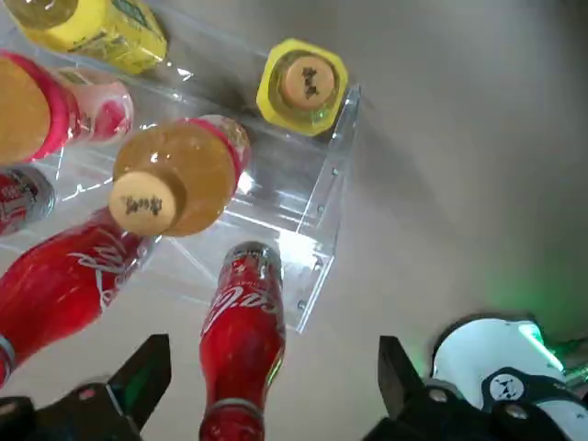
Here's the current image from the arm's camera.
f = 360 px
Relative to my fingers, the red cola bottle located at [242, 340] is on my left.
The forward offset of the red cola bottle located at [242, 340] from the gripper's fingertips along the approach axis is 0.032m.
